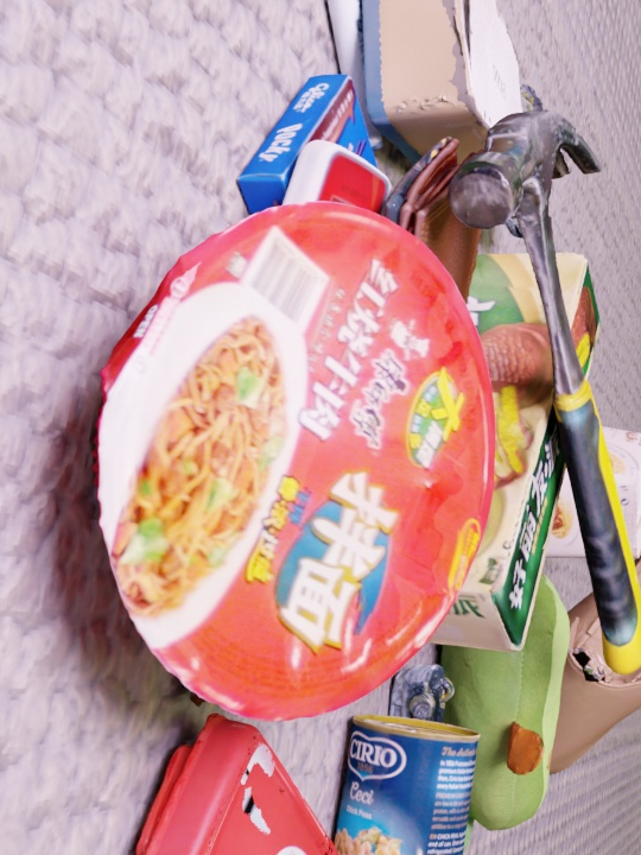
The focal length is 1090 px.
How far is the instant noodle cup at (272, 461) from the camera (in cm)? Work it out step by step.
Edges: (294, 206), (294, 720)
Real span ≈ 20.0 cm
Span in the image = 720 - 206 = 514 px
Distance from the camera = focal length * real span / span in the image = 1090 * 20.0 / 514 = 42.4 cm
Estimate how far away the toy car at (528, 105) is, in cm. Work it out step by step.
Edges: (532, 87), (518, 237)
Real span ≈ 10.5 cm
Span in the image = sqrt((532 - 518)^2 + (237 - 87)^2) = 151 px
Distance from the camera = focal length * real span / span in the image = 1090 * 10.5 / 151 = 75.8 cm
